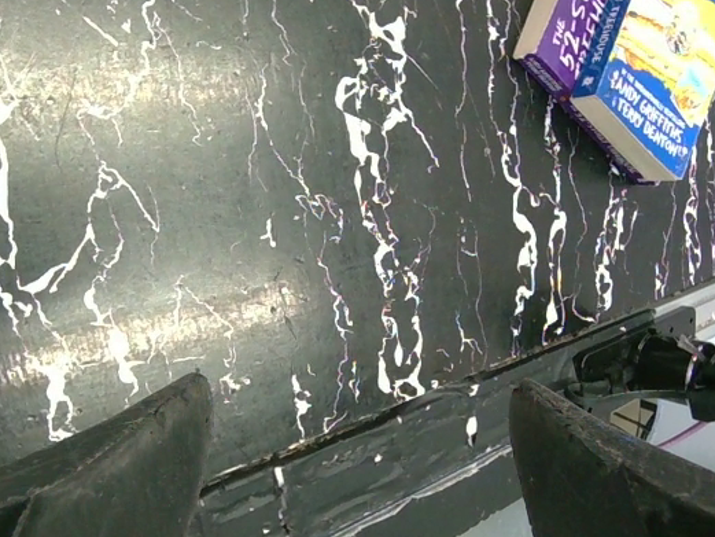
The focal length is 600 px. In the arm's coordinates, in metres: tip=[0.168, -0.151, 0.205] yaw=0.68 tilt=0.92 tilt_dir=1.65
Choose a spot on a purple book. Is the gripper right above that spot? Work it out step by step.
Purple book: at (561, 21)
Spot straight below the gripper: (136, 299)
Gap right in the image ≈ 0.297 m
Gap up in the image ≈ 0.181 m
Image right, in the arm's axes = (cos(yaw), sin(yaw)) = (cos(0.68), sin(0.68)) = (0.778, 0.629)
Image up, in the arm's axes = (-sin(yaw), cos(yaw)) = (-0.629, 0.778)
Move = gap right × image right + gap up × image up = 0.297 × (0.778, 0.629) + 0.181 × (-0.629, 0.778) = (0.117, 0.328) m
New position = tip + move = (0.168, -0.151) + (0.117, 0.328) = (0.285, 0.177) m
Distance to move = √(0.117² + 0.328²) = 0.348 m
Lined up (within 0.02 m)? 0.348 ≥ 0.02, so no
